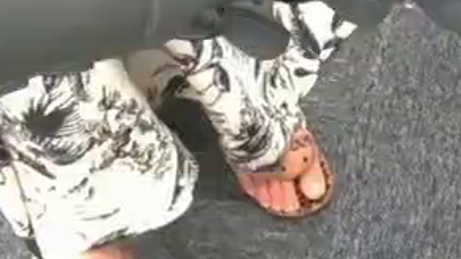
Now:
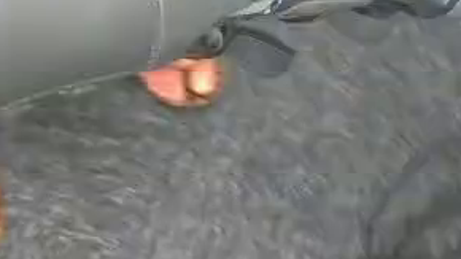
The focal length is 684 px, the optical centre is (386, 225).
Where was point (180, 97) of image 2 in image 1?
[294, 207]
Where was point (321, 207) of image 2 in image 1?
out of view
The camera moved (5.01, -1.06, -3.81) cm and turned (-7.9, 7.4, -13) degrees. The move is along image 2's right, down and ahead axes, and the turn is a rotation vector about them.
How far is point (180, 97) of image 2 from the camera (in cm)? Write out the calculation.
Match in image 1: (294, 207)
Lens distortion: small
With the camera's turn undone = (294, 207) rotated by (7.9, -7.4, 13) degrees = (218, 79)
Shift in x = 218 − 180 = 38 px
Pixels from centre = 218 − 386 = -168 px
Depth = (focal length × move right − pixels from centre × move ahead) / shift = (684 × 5.01 − (-168) × (-3.81)) / 38 = (3426.84 − 640.08) / 38 = 2786.76 / 38 = 73.3 cm
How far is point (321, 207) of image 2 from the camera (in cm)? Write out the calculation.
Match in image 1: out of view, so can't triangulate
Depth by eye ≈ 75.0 cm
